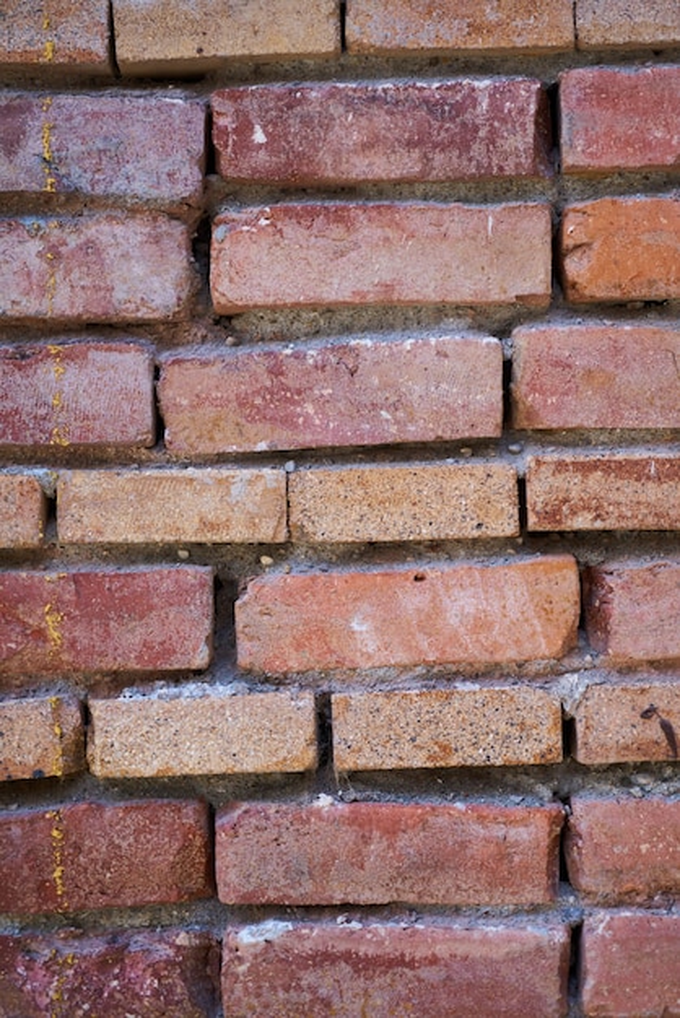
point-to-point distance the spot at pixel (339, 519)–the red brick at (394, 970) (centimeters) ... 29.0
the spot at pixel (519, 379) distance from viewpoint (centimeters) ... 97.9
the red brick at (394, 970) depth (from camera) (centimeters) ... 95.4
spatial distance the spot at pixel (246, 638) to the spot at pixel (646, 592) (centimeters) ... 26.2
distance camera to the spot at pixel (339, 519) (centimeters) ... 97.0
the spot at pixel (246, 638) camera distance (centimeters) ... 97.3
